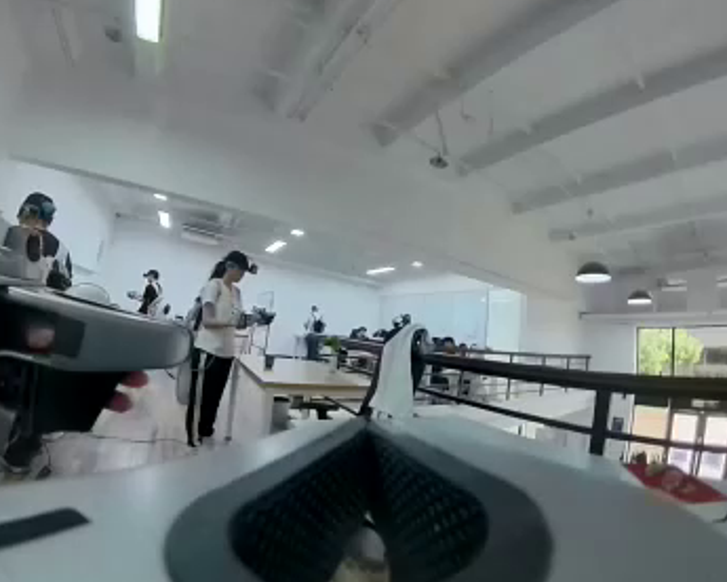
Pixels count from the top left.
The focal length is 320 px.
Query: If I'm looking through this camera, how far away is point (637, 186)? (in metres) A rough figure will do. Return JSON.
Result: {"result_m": 3.7}
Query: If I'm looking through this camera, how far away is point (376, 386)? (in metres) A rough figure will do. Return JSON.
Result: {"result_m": 1.8}
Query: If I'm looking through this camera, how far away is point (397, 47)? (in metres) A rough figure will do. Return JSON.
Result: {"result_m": 2.6}
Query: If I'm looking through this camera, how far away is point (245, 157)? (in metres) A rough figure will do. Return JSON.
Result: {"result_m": 3.3}
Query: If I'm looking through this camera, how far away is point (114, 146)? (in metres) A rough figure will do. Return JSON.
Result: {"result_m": 2.7}
